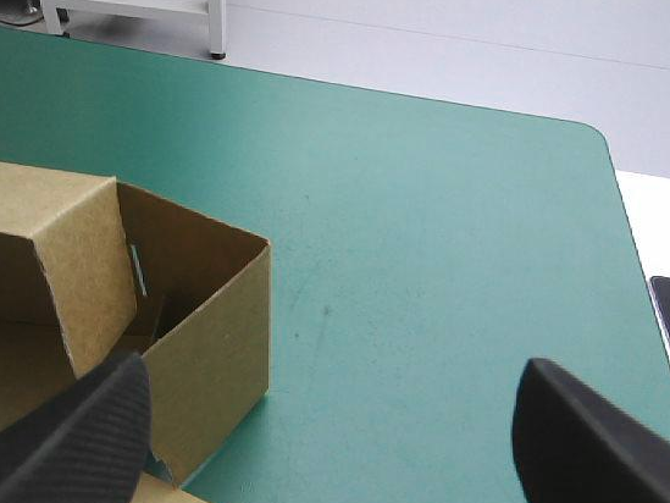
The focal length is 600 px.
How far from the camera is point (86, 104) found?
685mm

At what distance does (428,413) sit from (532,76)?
1.783 m

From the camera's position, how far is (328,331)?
0.530m

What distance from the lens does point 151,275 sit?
0.447 m

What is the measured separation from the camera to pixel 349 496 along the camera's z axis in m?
0.444

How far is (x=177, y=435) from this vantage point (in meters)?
0.389

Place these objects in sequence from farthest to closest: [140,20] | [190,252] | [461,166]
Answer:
1. [140,20]
2. [461,166]
3. [190,252]

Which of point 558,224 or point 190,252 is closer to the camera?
point 190,252

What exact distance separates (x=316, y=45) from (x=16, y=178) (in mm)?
1720

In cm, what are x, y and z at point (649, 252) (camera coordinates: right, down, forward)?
(46.5, 0.1, 90.5)

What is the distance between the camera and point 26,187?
0.372m

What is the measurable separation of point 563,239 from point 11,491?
632mm

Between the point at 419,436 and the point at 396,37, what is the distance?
5.988 feet

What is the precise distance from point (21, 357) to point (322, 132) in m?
0.395

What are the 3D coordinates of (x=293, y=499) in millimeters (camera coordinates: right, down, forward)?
(-30, 177, 437)

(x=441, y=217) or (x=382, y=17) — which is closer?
(x=441, y=217)

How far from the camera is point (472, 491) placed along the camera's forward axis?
17.97 inches

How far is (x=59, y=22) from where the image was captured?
1.869 m

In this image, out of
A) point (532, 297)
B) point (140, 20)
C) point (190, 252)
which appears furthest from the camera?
point (140, 20)

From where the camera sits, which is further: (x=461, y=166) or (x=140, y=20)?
(x=140, y=20)

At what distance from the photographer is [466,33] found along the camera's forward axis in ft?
7.029

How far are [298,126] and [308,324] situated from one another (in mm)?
275

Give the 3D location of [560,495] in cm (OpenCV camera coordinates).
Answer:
(3.8, 4.1, 10.3)
